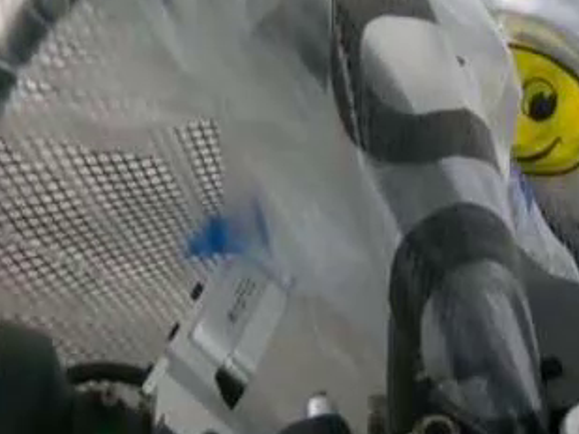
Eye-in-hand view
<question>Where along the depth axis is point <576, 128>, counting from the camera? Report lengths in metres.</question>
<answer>Around 0.343 m.</answer>
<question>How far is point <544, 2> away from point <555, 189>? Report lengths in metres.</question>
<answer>Around 0.085 m.</answer>
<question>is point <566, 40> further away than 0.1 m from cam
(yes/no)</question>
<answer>Yes.</answer>
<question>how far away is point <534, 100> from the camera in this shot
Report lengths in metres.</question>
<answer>Around 0.357 m.</answer>
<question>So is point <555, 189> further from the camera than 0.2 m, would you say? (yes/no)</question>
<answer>Yes.</answer>
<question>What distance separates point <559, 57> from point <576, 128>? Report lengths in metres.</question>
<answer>Around 0.033 m.</answer>
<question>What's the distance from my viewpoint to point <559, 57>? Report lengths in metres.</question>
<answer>Around 0.346 m.</answer>
